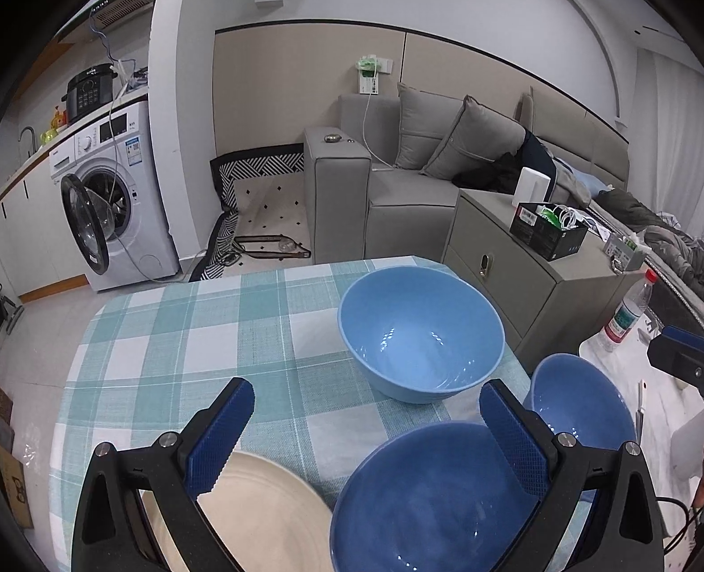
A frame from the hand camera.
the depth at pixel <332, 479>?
21.2cm
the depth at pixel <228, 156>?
133.5cm
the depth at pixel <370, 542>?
14.1cm
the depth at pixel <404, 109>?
116.4cm
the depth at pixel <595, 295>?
47.8cm
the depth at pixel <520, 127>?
101.7cm
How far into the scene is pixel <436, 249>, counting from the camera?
108.7cm
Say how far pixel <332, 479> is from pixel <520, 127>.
153.6cm
